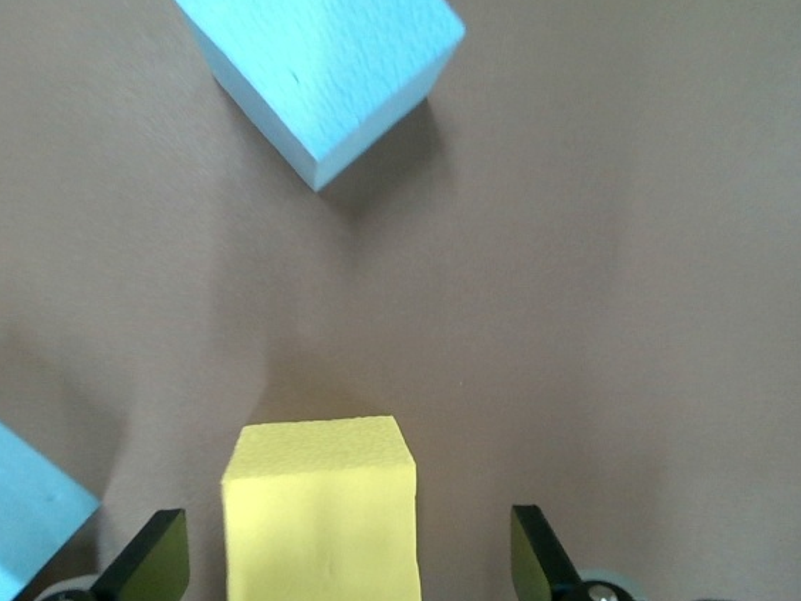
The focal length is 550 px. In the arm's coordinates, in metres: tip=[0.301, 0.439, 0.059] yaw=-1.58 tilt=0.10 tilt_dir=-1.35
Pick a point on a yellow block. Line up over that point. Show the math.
Yellow block: pixel (320, 492)
Going straight down, the gripper lands at: (349, 516)
Offset right in the image ≈ -0.008 m
Offset up in the image ≈ 0.010 m
Image right, in the arm's axes = (cos(yaw), sin(yaw)) = (cos(-1.58), sin(-1.58)) = (-0.009, -1.000)
Image up, in the arm's axes = (-sin(yaw), cos(yaw)) = (1.000, -0.009)
Move = offset right · image right + offset up · image up = -0.008 · (-0.009, -1.000) + 0.010 · (1.000, -0.009) = (0.010, 0.008) m
Target = tip + move = (0.301, 0.439) + (0.010, 0.008) = (0.311, 0.447) m
Distance to move = √(0.010² + 0.008²) = 0.013 m
Lined up to begin with (within 0.02 m)? 0.013 < 0.02, so yes
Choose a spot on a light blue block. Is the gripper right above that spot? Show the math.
Light blue block: pixel (327, 57)
Going straight down, the gripper lands at: (349, 516)
Offset right in the image ≈ -0.004 m
Offset up in the image ≈ 0.132 m
Image right, in the arm's axes = (cos(yaw), sin(yaw)) = (cos(-1.58), sin(-1.58)) = (-0.009, -1.000)
Image up, in the arm's axes = (-sin(yaw), cos(yaw)) = (1.000, -0.009)
Move = offset right · image right + offset up · image up = -0.004 · (-0.009, -1.000) + 0.132 · (1.000, -0.009) = (0.132, 0.003) m
Target = tip + move = (0.301, 0.439) + (0.132, 0.003) = (0.433, 0.442) m
Distance to move = √(0.132² + 0.003²) = 0.132 m
Lined up (within 0.02 m)? 0.132 ≥ 0.02, so no
